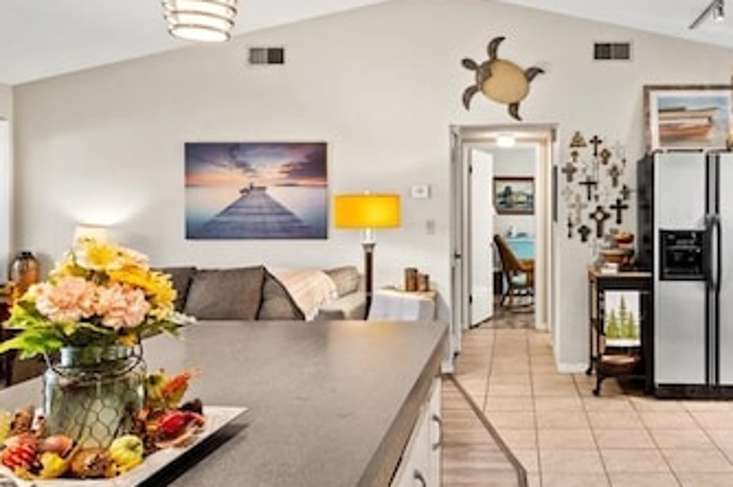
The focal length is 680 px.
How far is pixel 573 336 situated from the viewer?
5.43m

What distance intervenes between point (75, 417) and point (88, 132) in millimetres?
5585

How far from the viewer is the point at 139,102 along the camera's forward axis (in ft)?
20.4

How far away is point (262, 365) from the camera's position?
1.88 metres

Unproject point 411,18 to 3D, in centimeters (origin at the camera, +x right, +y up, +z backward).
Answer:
(40, 188, -567)

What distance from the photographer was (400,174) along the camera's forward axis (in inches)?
226

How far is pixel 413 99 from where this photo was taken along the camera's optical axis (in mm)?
5681

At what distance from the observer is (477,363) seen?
5992 mm

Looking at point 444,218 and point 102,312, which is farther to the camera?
point 444,218

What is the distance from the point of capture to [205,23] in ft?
6.71

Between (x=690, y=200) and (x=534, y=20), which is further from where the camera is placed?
(x=534, y=20)

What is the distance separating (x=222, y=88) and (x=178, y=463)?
522 centimetres

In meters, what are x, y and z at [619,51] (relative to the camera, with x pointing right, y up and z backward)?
(2.07, 1.57, -5.25)

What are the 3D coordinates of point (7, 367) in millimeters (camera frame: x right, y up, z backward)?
(-2468, -873, -5457)

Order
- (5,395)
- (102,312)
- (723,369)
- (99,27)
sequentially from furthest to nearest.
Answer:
(99,27) > (723,369) > (5,395) > (102,312)

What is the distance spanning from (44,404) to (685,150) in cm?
496

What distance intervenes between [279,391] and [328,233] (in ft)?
14.1

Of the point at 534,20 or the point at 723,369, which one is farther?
the point at 534,20

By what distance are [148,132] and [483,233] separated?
3.96 meters

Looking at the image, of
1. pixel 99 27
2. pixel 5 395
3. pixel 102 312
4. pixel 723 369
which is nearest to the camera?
pixel 102 312

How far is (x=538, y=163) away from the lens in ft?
24.1

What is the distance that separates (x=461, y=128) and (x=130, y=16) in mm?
2559

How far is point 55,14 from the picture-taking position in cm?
501
